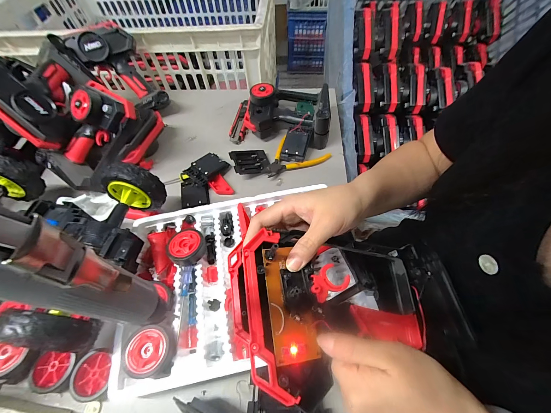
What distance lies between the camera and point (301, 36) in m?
1.738

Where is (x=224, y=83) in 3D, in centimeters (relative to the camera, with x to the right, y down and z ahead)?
(-14.9, -35.9, 69.8)

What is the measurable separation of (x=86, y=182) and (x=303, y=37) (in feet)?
6.052

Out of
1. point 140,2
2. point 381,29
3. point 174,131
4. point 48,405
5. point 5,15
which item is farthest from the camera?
point 140,2

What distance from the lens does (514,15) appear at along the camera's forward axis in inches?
31.33

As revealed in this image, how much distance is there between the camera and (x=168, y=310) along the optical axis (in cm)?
33.8

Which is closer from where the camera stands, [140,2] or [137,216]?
[137,216]

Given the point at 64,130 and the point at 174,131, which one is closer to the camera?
the point at 64,130

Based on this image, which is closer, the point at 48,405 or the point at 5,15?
the point at 48,405

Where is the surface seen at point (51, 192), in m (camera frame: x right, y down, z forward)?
(-0.485, -0.029, 0.519)

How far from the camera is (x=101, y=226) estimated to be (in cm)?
32.1

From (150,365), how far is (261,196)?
280 millimetres

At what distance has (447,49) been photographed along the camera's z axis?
85.9 cm

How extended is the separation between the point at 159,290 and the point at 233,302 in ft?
0.355

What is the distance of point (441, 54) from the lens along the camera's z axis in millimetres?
854

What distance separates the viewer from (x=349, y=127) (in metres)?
0.658

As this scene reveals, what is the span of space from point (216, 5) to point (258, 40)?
2.263 ft

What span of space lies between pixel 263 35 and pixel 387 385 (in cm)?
70.9

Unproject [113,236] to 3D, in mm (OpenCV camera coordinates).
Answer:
(-213, 40, 315)

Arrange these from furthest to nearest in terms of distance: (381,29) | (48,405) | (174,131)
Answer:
1. (381,29)
2. (174,131)
3. (48,405)

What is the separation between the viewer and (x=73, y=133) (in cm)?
46.6

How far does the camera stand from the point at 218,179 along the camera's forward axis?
0.496 m

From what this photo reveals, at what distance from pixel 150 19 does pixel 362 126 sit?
110.2cm
